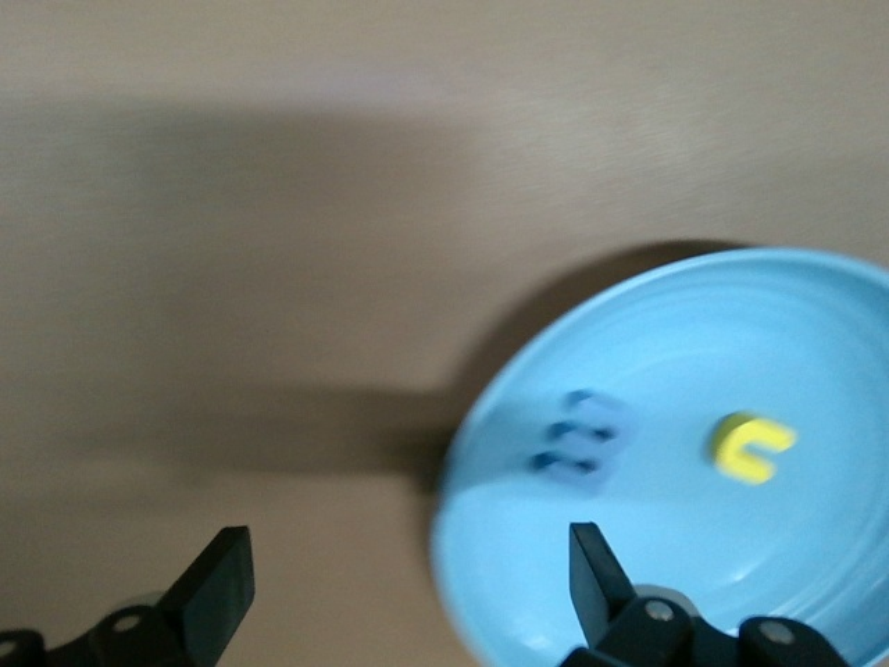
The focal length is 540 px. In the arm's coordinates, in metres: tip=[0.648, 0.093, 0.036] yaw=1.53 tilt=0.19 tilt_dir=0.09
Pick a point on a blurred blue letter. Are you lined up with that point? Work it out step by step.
Blurred blue letter: pixel (577, 438)
Where the gripper would land: (414, 463)
Error right in the image ≈ 0.059 m
Error up in the image ≈ 0.012 m
Image right, in the arm's axes = (cos(yaw), sin(yaw)) = (cos(1.53), sin(1.53)) = (0.041, 0.999)
Image up, in the arm's axes = (-sin(yaw), cos(yaw)) = (-0.999, 0.041)
Move = error right · image right + error up · image up = 0.059 · (0.041, 0.999) + 0.012 · (-0.999, 0.041) = (-0.010, 0.059) m
New position = tip + move = (0.648, 0.093) + (-0.010, 0.059) = (0.638, 0.152) m
Length of the move = √((-0.010)² + 0.059²) = 0.060 m
Lined up (within 0.02 m)? 0.060 ≥ 0.02, so no
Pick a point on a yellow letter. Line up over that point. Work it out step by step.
Yellow letter: pixel (731, 452)
Where the gripper would land: (414, 463)
Error right in the image ≈ 0.116 m
Error up in the image ≈ 0.006 m
Image right, in the arm's axes = (cos(yaw), sin(yaw)) = (cos(1.53), sin(1.53)) = (0.041, 0.999)
Image up, in the arm's axes = (-sin(yaw), cos(yaw)) = (-0.999, 0.041)
Move = error right · image right + error up · image up = 0.116 · (0.041, 0.999) + 0.006 · (-0.999, 0.041) = (-0.001, 0.116) m
New position = tip + move = (0.648, 0.093) + (-0.001, 0.116) = (0.647, 0.209) m
Length of the move = √((-0.001)² + 0.116²) = 0.116 m
Lined up before moving (within 0.02 m)? 0.116 ≥ 0.02, so no
